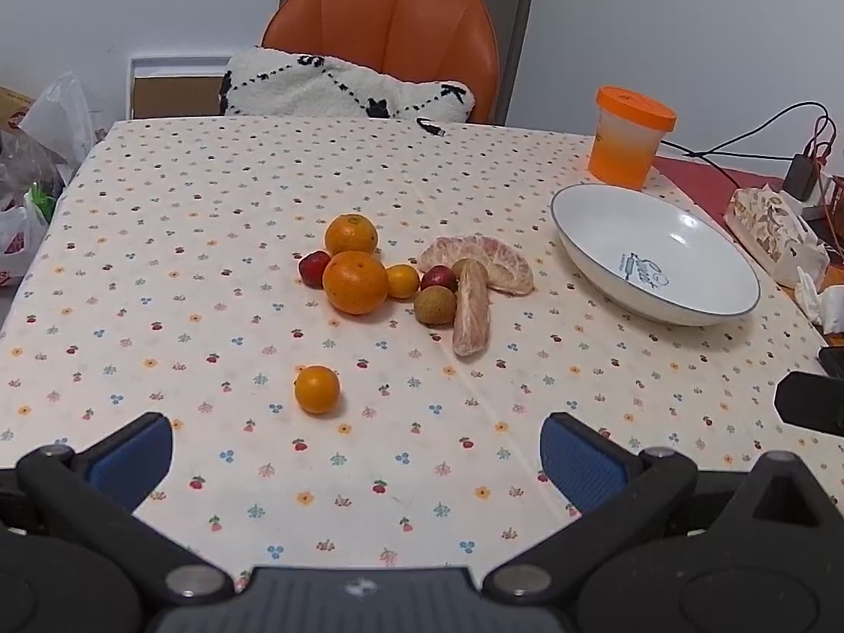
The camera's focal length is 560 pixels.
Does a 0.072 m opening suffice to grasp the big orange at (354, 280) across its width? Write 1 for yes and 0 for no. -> 1
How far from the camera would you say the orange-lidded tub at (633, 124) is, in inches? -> 22.4 in
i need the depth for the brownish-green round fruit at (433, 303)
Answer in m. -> 0.359 m
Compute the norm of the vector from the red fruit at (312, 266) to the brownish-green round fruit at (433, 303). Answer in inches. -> 3.4 in
